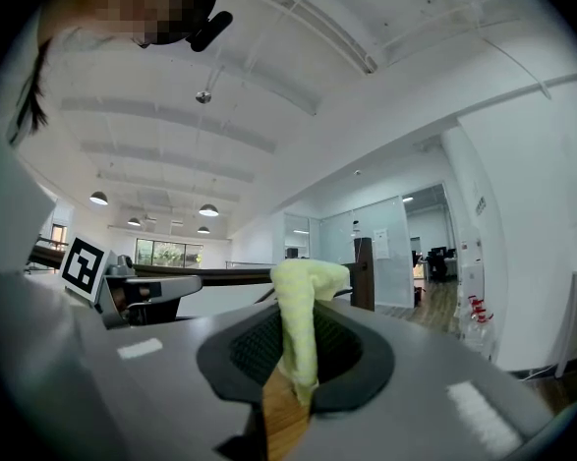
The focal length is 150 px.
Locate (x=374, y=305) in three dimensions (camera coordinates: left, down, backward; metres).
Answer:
(-0.938, 0.840, -1.410)

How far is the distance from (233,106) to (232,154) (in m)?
1.378

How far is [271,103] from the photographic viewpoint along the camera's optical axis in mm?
2235

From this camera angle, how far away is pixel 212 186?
462.9 centimetres

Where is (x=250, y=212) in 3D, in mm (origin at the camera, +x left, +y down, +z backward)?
(1169, -534, -4445)

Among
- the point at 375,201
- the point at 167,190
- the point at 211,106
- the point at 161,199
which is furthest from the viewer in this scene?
the point at 161,199

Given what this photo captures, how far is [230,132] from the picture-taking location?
282.7cm

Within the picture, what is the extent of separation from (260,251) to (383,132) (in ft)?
12.447

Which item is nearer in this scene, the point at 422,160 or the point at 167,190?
the point at 422,160

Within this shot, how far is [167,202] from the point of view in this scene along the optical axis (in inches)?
200.21

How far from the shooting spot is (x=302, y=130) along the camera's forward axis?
259.5cm

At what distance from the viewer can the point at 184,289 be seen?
169mm

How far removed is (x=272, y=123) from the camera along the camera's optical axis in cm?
271.7

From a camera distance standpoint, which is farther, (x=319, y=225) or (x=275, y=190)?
(x=319, y=225)

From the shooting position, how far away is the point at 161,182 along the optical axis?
13.099 feet

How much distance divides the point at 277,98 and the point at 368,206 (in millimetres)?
3105

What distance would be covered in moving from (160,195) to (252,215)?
380.1cm

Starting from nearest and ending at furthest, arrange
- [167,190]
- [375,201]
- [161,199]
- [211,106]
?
[211,106]
[375,201]
[167,190]
[161,199]

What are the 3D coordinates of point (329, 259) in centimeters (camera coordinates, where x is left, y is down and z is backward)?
(-123.7, 86.6, -433.3)

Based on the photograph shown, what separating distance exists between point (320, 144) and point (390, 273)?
3.018 m

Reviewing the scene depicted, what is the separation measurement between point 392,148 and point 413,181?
1921 millimetres

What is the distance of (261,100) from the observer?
216.8cm

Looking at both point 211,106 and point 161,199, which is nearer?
point 211,106
